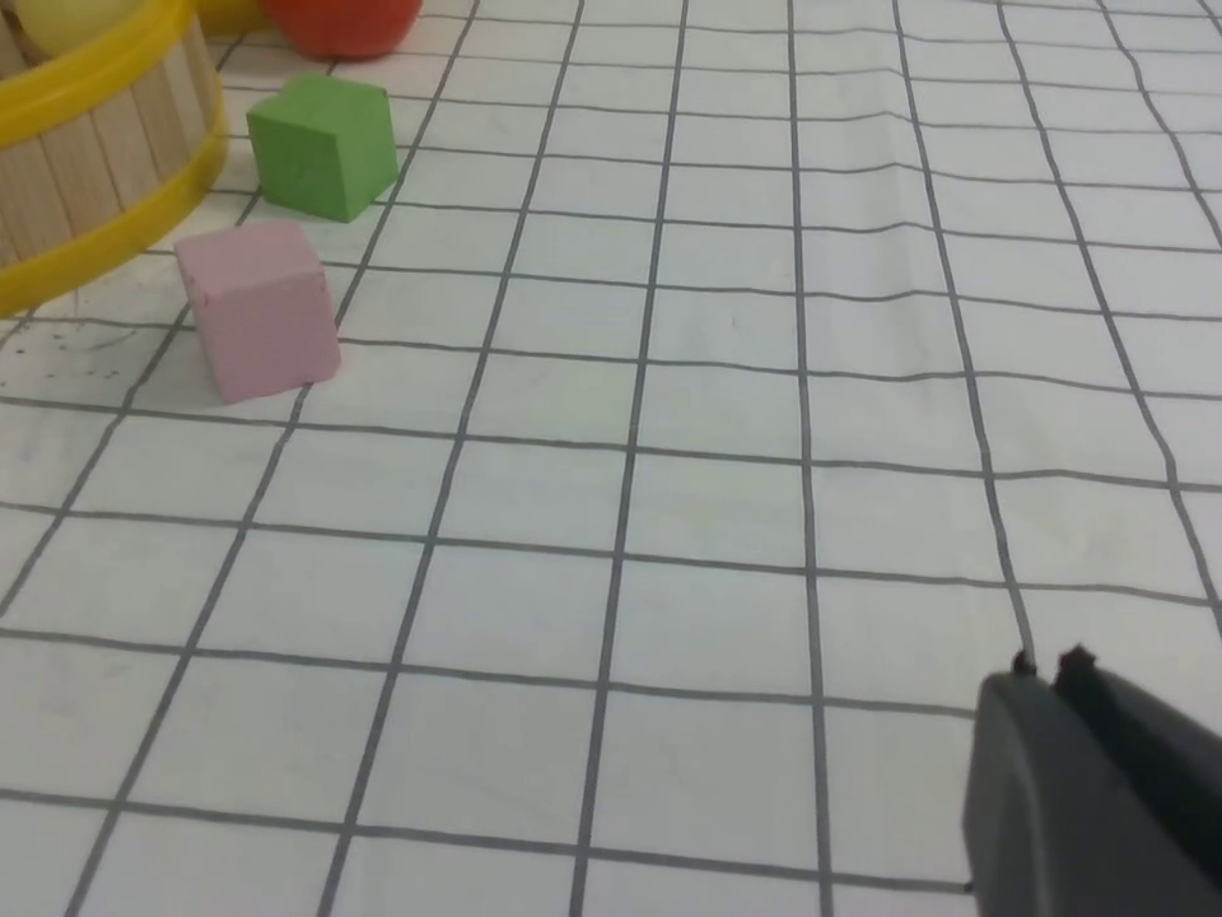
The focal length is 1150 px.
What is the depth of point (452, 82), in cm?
48.7
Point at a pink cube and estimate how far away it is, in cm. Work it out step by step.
Pixel: (253, 271)
Edge pixels: (240, 227), (285, 390)
Apparent size = √((285 - 240)² + (390 - 227)²) = 169 px
Actual size ≈ 4.8 cm
Depth = focal length · actual size / apparent size = 1150 · 4.8 / 169 = 32.7 cm
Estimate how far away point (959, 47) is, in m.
0.512
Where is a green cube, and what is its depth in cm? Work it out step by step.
Pixel: (321, 129)
Edge pixels: (312, 74), (335, 219)
Apparent size = √((335 - 312)² + (219 - 74)²) = 147 px
Actual size ≈ 5.2 cm
Depth = focal length · actual size / apparent size = 1150 · 5.2 / 147 = 40.7 cm
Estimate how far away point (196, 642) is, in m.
0.277
